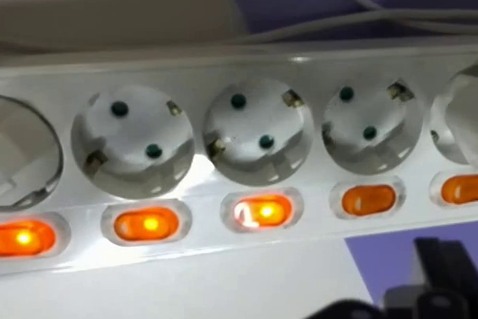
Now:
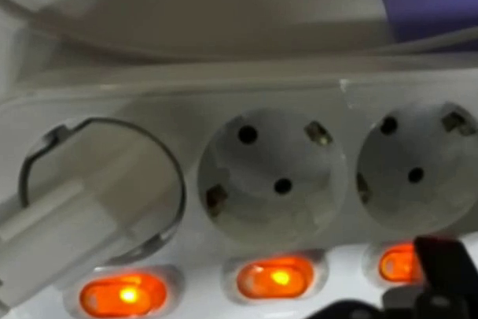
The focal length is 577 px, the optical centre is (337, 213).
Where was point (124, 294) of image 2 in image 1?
[20, 237]
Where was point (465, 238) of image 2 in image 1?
[306, 190]
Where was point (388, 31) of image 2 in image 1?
[244, 25]
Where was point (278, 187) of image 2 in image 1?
[150, 153]
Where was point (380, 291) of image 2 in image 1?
[237, 235]
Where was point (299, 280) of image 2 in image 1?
[166, 226]
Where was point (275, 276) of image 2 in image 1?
[146, 222]
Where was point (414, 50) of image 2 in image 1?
[264, 41]
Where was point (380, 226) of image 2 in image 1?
[232, 182]
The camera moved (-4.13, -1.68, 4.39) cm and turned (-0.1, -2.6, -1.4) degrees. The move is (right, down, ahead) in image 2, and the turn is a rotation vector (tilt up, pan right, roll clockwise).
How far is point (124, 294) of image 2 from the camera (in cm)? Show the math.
Same point in image 1: (20, 237)
Lens distortion: small
Without the rotation = (20, 237) rotated by (0.1, 2.6, 1.4) degrees = (53, 228)
Disparity in x = 53 - 124 = -71 px
Pixels from centre = 53 - 337 = -284 px
Depth = (focal length * move right - pixels from centre * move ahead) / disparity = (577 * (-4.13) - (-284) * 4.39) / (-71) = (-2383.01 - (-1246.76)) / (-71) = -1136.25 / (-71) = 16.0 cm
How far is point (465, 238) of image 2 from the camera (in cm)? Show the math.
Same point in image 1: (306, 190)
Lens distortion: small
Without the rotation = (306, 190) rotated by (0.1, 2.6, 1.4) degrees = (333, 189)
Disparity in x = 333 - 465 = -132 px
Pixels from centre = 333 - 337 = -4 px
Depth = (focal length * move right - pixels from centre * move ahead) / disparity = (577 * (-4.13) - (-4) * 4.39) / (-132) = (-2383.01 - (-17.56)) / (-132) = -2365.45 / (-132) = 17.9 cm
